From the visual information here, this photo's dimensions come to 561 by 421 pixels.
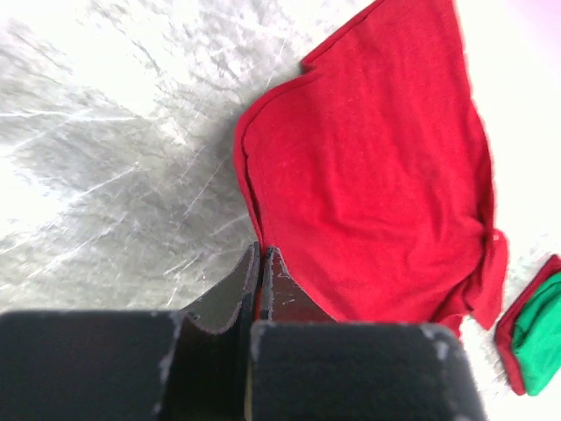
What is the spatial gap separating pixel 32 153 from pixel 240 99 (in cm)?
16.7

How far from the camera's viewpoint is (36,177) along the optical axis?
0.252 meters

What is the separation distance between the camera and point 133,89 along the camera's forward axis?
0.870 feet

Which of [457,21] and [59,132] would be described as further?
[457,21]

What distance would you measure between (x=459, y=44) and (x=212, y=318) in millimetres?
461

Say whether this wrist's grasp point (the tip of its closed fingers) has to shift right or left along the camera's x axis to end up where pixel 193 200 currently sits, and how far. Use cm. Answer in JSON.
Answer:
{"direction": "left", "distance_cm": 7.3}

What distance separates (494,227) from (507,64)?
0.229m

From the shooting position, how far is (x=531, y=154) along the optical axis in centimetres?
55.4

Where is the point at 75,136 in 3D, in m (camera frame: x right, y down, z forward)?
(-0.154, -0.058, 0.257)

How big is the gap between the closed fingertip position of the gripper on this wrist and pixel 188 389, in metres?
0.108

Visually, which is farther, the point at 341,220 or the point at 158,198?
the point at 341,220

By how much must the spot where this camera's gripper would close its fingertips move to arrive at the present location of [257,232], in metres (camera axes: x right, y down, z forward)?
(-0.015, 0.001, 0.178)

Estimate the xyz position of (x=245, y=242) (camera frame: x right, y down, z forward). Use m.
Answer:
(-0.034, 0.031, 0.353)

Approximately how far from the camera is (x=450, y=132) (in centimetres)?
44.2

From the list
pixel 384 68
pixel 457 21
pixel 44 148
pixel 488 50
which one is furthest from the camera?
pixel 488 50

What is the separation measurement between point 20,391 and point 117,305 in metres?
0.313

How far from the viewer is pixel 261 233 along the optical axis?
33.1 centimetres

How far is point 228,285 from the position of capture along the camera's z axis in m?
0.097

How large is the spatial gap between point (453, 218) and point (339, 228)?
20.4 cm

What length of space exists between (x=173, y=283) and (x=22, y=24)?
22.8 cm

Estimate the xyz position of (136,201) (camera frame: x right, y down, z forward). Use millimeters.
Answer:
(-121, -10, 291)

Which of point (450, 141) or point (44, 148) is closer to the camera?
point (44, 148)

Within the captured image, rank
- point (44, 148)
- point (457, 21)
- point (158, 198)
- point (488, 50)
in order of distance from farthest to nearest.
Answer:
1. point (488, 50)
2. point (457, 21)
3. point (158, 198)
4. point (44, 148)

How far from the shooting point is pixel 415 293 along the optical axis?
1.589 ft

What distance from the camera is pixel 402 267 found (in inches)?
18.18

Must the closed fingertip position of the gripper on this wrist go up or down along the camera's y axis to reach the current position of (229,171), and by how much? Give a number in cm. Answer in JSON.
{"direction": "up", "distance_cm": 5.6}

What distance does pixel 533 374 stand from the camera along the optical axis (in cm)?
68.2
